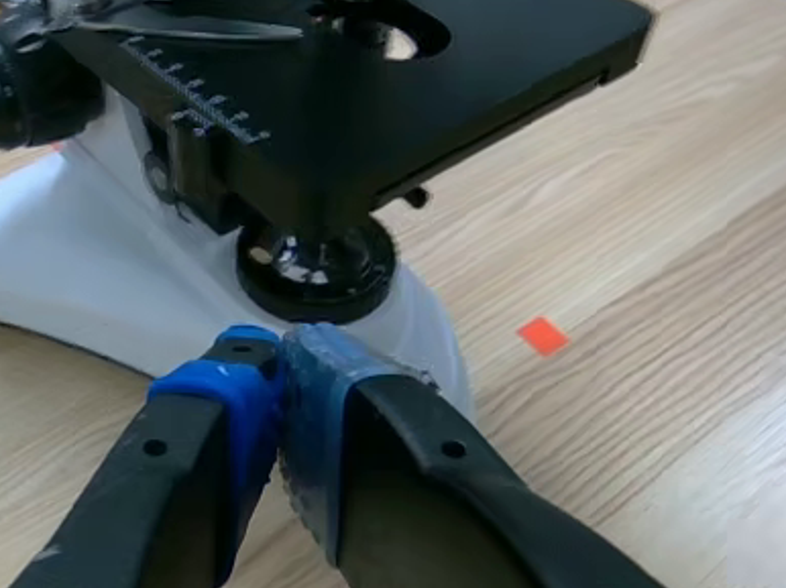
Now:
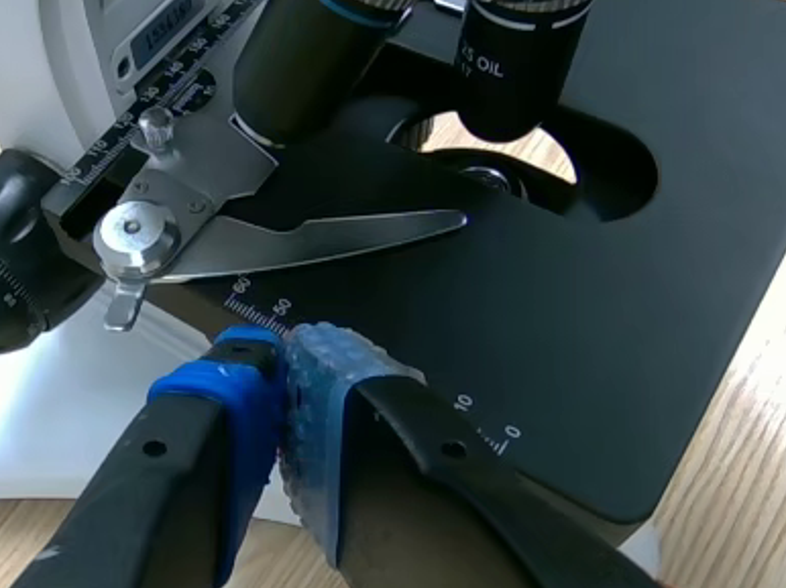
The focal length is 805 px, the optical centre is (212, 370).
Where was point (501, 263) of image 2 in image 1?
[314, 62]
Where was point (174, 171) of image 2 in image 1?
out of view
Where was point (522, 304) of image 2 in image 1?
[314, 82]
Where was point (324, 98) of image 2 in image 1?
out of view
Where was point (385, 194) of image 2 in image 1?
[260, 17]
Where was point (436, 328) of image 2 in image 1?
[250, 81]
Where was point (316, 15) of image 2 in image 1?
out of view
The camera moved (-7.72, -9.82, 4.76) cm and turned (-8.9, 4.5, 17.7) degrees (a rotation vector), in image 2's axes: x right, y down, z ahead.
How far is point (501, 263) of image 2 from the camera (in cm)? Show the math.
In image 1: (314, 62)
Lens distortion: small
With the camera's turn undone = (314, 62) rotated by (8.9, -4.5, -17.7) degrees = (131, -97)
Disparity in x = 131 - 501 = -370 px
Pixels from centre = 131 - 212 = -81 px
Depth = (focal length * move right - pixels from centre * move ahead) / disparity = (805 * (-7.72) - (-81) * 4.76) / (-370) = (-6214.6 - (-385.56)) / (-370) = -5829.04 / (-370) = 15.8 cm
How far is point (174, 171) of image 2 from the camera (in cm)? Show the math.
In image 1: out of view, so can't triangulate
Depth by eye ≈ 17.6 cm
